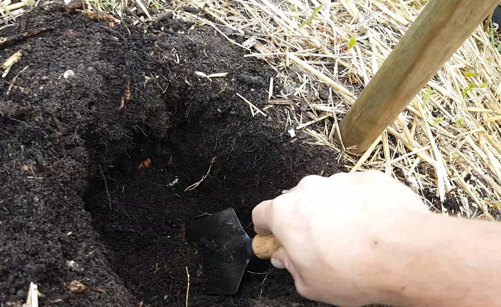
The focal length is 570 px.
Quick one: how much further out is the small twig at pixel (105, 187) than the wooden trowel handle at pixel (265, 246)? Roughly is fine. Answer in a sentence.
From the viewpoint, the small twig at pixel (105, 187) is farther than the wooden trowel handle at pixel (265, 246) by approximately 0.10 metres.

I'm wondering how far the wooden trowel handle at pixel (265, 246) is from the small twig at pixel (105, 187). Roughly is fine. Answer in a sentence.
The small twig at pixel (105, 187) and the wooden trowel handle at pixel (265, 246) are 0.22 metres apart.

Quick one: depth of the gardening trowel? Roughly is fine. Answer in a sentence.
The gardening trowel lies at roughly 0.67 metres from the camera.

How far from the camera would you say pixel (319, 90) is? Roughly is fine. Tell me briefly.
The distance from the camera to pixel (319, 90) is 0.69 metres.

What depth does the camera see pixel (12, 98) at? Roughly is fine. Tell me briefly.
The camera is separated from pixel (12, 98) by 0.58 metres.

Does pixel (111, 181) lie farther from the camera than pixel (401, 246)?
Yes.

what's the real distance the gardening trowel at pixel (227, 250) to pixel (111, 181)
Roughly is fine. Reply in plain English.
Straight-line distance, the gardening trowel at pixel (227, 250) to pixel (111, 181): 0.16 metres.

